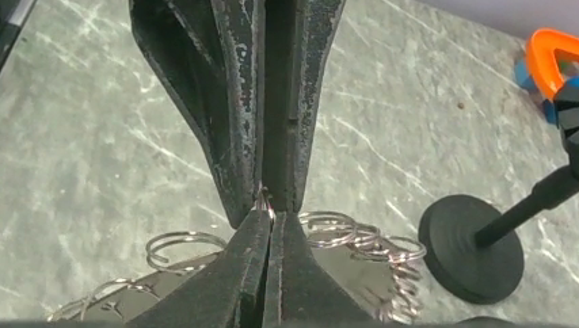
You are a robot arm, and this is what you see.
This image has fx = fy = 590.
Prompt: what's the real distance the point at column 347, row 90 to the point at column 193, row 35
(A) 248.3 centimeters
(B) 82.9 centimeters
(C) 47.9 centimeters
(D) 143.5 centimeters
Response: C

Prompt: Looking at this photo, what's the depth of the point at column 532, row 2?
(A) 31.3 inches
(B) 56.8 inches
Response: A

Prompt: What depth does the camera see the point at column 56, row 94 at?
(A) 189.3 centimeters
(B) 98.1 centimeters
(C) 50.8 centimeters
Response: C

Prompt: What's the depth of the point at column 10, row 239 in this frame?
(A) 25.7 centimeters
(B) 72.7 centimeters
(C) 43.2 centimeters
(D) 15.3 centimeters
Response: C

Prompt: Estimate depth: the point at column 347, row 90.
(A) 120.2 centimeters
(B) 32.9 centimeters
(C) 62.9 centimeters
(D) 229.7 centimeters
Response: C

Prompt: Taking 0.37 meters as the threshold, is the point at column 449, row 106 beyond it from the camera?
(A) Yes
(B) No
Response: A

